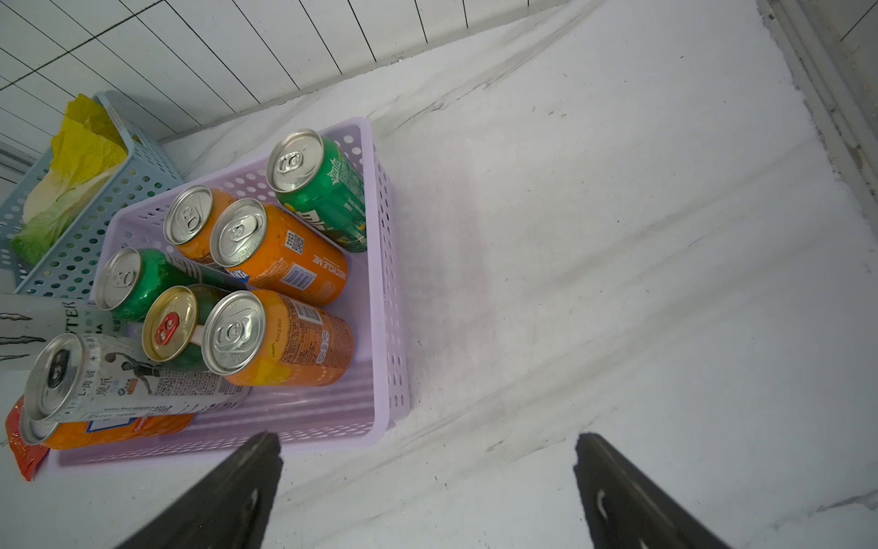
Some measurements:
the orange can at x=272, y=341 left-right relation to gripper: left
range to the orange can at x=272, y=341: 20.9 cm
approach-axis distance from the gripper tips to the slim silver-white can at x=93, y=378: 9.5 cm
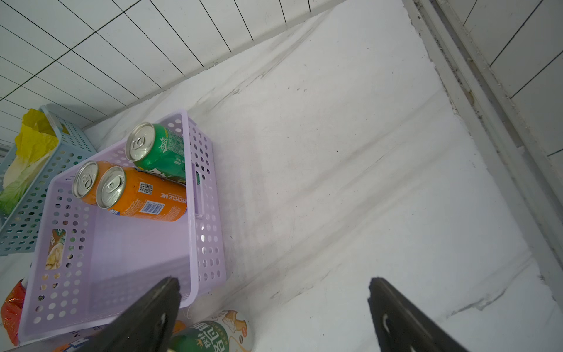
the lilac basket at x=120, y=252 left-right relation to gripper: left
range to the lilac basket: 38.1 cm
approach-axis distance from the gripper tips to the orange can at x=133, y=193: 16.1 cm
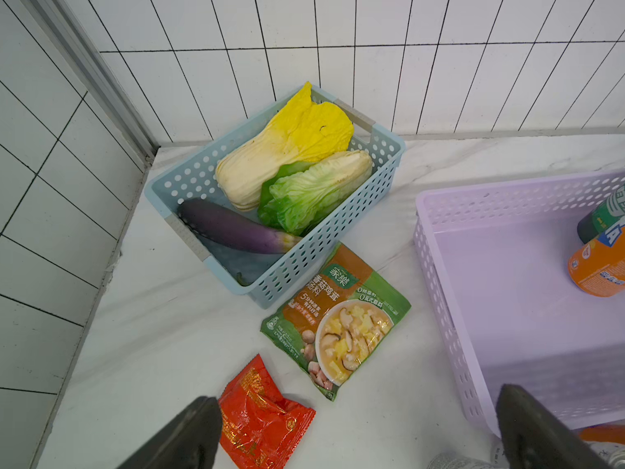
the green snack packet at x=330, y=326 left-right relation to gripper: left
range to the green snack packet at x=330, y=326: 34.0 cm
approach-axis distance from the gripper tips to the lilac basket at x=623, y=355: 18.4 cm
